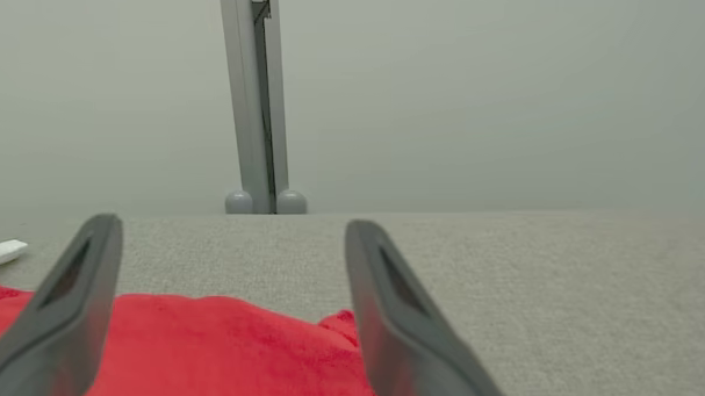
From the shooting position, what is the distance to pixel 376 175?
0.74m

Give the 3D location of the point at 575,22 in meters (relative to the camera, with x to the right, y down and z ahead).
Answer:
(0.232, -0.187, 0.655)

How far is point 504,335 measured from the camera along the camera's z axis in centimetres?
32.6

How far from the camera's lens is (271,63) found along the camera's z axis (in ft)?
2.21

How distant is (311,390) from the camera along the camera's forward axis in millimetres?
267

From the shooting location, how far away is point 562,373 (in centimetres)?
30.3

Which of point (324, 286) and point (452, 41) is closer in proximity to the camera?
point (324, 286)

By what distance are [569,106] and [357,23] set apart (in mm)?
259

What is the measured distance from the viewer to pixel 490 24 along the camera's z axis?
0.66 meters

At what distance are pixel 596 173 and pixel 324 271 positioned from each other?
18.79 inches

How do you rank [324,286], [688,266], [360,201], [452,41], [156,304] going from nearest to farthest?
[156,304]
[324,286]
[688,266]
[452,41]
[360,201]

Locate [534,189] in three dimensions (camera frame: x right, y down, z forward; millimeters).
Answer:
(218, -10, 749)

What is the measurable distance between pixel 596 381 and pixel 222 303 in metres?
0.19

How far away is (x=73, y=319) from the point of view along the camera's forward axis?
0.241 feet

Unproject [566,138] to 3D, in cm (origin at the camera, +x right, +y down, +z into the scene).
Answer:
(24.3, -6.9, 71.7)

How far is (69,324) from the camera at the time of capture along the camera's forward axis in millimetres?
73

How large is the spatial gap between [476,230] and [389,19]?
0.31 metres

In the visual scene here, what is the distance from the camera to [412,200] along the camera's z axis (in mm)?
754

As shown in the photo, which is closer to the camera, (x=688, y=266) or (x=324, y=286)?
(x=324, y=286)

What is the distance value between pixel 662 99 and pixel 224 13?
49.8 cm

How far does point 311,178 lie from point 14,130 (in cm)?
41.3

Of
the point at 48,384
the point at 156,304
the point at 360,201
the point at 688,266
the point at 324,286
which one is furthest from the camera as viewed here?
the point at 360,201
